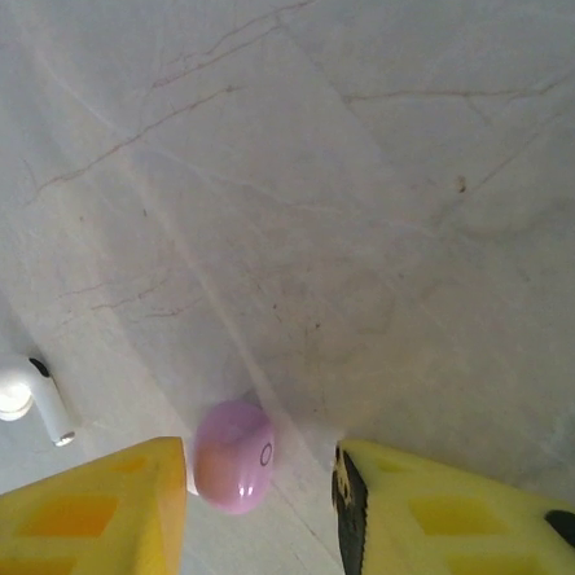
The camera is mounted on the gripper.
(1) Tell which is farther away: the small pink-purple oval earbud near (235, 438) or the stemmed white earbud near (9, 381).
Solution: The stemmed white earbud is further away.
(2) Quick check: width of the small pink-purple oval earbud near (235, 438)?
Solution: roughly 0.015 m
